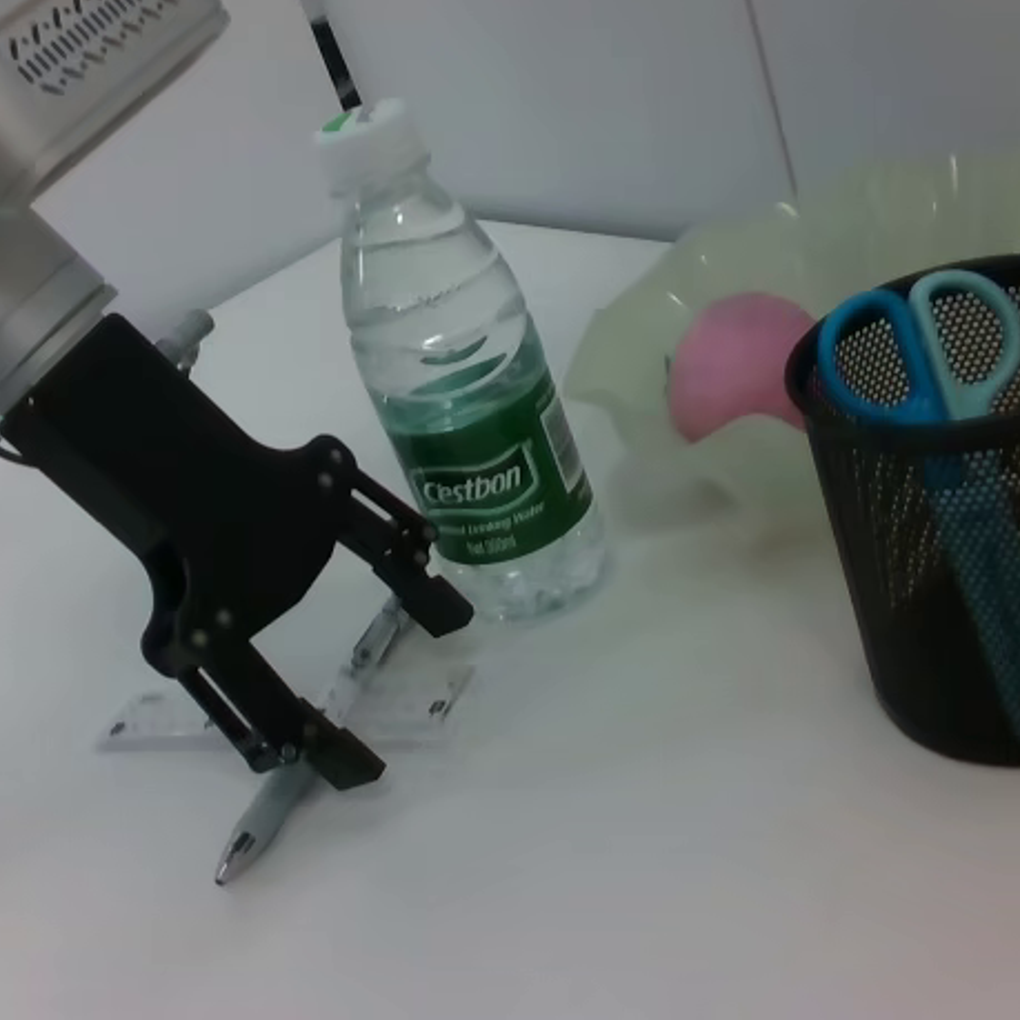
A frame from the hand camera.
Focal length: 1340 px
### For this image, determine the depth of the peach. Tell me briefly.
From the lens, the peach is about 46.6cm away.

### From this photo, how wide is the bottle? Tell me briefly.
To fit around the bottle, the fingers should spread 5.8cm.

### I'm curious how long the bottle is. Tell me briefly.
The span of the bottle along its longest direction is 17.9cm.

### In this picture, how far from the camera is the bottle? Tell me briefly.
The bottle has a depth from the camera of 42.3cm.

